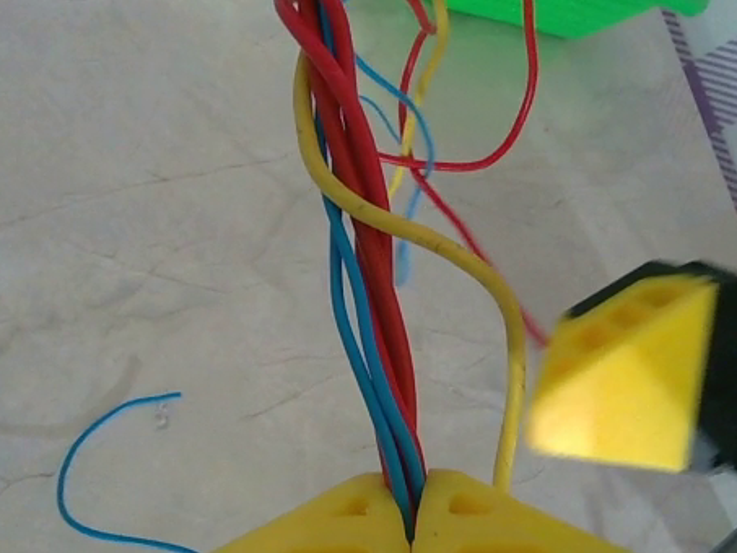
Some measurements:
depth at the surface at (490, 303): 350 mm
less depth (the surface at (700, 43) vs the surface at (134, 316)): the surface at (134, 316)
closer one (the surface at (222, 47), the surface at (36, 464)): the surface at (36, 464)
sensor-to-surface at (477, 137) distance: 388 mm
